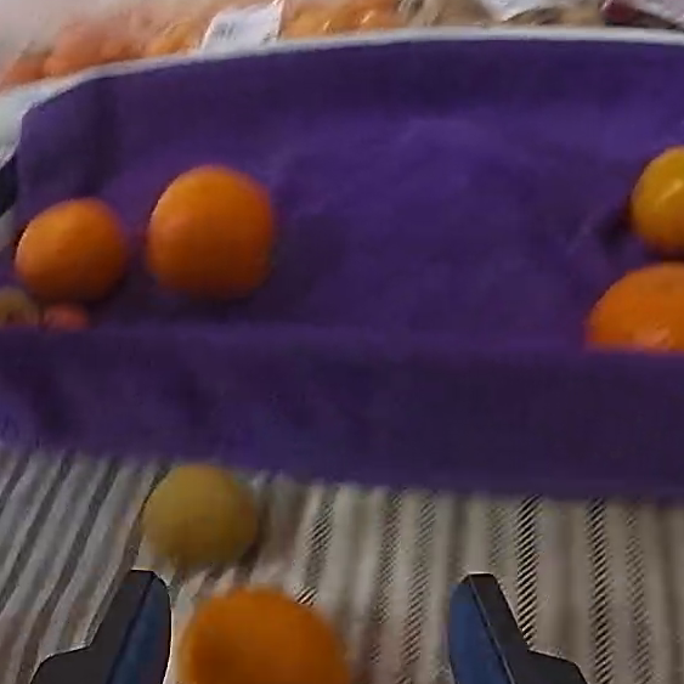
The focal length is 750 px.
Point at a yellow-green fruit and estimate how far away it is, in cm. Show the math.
Pixel: (201, 515)
Edges: (140, 516), (260, 516)
Apparent size = 260 − 140 = 120 px
True size ≈ 2.8 cm
Depth = focal length × true size / apparent size = 750 × 2.8 / 120 = 17.5 cm
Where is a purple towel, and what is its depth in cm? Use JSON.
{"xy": [414, 376], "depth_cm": 15.9}
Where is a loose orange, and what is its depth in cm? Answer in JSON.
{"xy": [263, 666], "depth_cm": 12.7}
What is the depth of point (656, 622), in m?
0.138
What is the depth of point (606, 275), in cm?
20.6
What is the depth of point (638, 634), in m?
0.138
